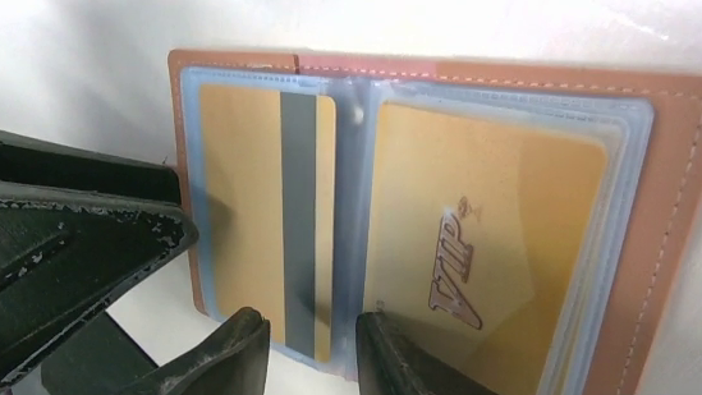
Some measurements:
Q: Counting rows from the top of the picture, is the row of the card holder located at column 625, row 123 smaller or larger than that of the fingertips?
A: Smaller.
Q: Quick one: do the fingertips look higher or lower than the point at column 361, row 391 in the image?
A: Higher.
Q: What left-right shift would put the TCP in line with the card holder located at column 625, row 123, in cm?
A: right by 6.3
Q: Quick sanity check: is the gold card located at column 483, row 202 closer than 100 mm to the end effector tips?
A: Yes.
